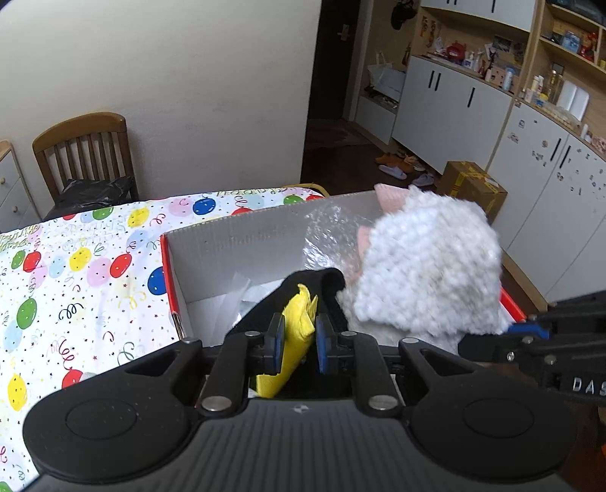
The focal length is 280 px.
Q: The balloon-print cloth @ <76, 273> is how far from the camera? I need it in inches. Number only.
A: 12.0
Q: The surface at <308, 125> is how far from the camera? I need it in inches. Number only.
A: 102.6
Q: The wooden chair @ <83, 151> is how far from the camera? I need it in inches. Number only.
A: 31.9
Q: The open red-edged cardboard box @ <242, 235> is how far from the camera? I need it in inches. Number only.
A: 10.7
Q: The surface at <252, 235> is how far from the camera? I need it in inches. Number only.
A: 10.9
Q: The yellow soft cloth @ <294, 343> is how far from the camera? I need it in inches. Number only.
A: 5.5
